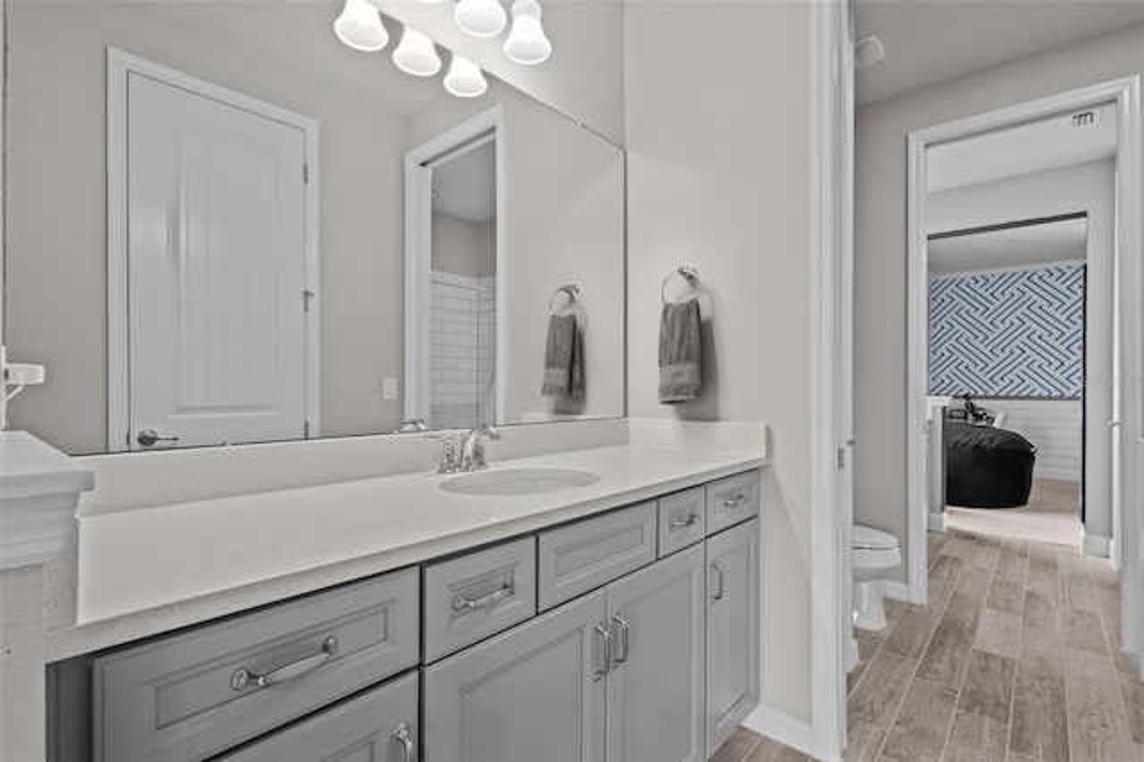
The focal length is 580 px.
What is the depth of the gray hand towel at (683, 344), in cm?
195.0
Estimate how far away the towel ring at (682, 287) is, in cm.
202.1
